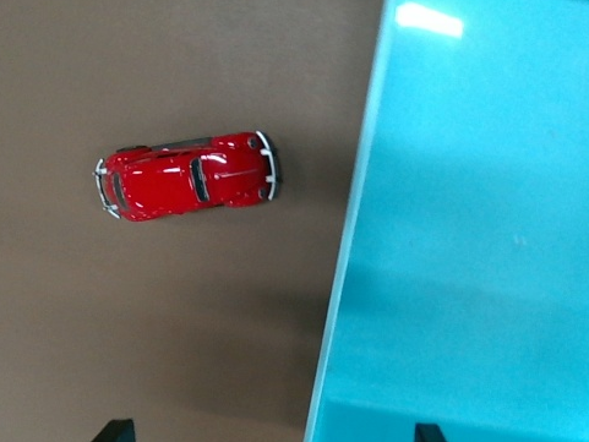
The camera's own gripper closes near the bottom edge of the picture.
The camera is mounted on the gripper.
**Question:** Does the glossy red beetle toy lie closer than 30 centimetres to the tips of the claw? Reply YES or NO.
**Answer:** YES

